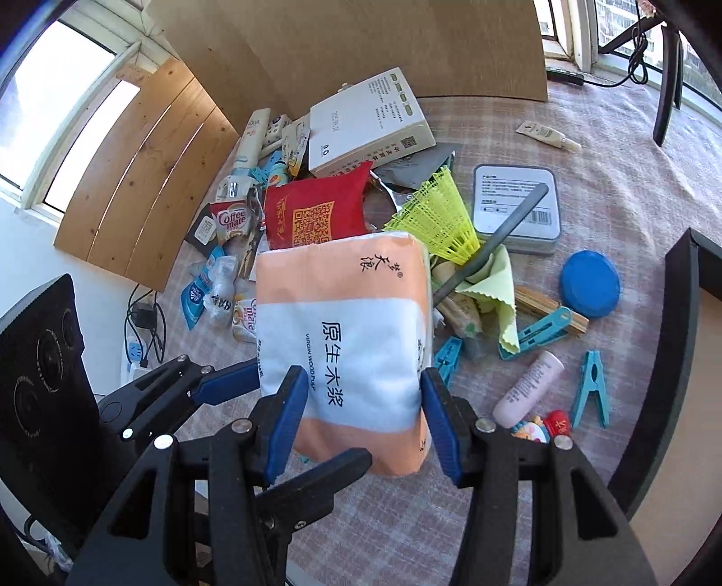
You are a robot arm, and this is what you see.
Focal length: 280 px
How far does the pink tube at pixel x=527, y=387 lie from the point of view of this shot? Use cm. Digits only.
14.2
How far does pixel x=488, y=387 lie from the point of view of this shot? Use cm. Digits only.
17.0
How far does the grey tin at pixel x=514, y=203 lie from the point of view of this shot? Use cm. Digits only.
16.9
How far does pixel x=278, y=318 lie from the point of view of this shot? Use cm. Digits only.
12.7
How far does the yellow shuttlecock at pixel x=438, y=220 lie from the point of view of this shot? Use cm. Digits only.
15.5
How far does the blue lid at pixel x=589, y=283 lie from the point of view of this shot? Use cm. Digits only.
14.1
